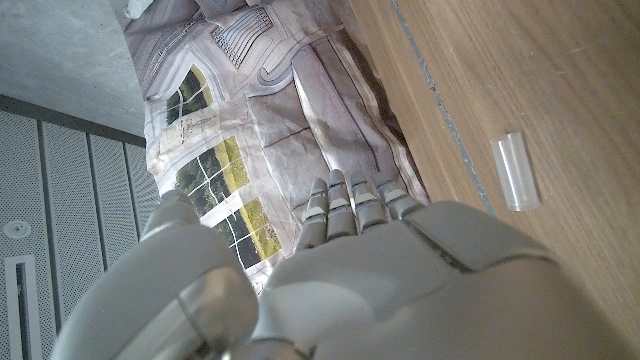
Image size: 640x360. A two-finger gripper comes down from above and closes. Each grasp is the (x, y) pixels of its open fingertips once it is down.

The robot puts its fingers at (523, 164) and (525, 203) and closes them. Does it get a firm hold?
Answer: No

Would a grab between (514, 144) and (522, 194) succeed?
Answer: No

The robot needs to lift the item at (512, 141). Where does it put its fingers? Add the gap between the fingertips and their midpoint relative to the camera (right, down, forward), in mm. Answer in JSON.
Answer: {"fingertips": [[503, 122], [539, 219]], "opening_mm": 86, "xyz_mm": [185, -12, 199]}

